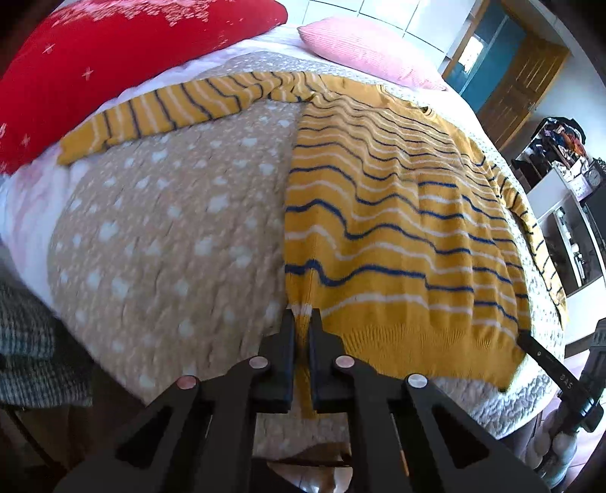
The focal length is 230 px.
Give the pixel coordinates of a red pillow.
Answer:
(114, 57)

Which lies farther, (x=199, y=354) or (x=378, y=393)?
(x=199, y=354)

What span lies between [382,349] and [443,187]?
0.193 m

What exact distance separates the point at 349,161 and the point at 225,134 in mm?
133

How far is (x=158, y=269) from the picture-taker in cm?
13.7

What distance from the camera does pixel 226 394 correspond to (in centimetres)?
6.1

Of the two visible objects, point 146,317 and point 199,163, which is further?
point 199,163

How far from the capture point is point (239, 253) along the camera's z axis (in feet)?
0.508

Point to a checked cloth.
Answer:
(30, 349)

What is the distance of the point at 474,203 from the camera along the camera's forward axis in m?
0.230

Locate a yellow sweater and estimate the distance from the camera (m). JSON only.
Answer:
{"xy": [398, 228], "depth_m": 0.171}

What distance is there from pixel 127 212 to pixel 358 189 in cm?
19.5

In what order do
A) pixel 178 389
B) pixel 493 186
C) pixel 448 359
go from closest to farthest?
pixel 178 389 < pixel 448 359 < pixel 493 186

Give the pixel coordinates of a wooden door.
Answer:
(530, 76)

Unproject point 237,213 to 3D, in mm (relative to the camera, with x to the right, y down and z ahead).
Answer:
(-46, -32, 167)

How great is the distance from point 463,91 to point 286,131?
365.8cm

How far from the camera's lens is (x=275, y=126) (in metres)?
0.239

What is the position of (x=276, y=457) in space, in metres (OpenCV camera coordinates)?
(-0.014, 0.117, 0.099)

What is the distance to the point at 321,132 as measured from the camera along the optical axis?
0.229 metres

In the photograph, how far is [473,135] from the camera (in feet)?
1.548

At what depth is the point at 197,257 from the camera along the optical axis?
14.7 cm

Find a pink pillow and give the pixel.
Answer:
[371, 49]
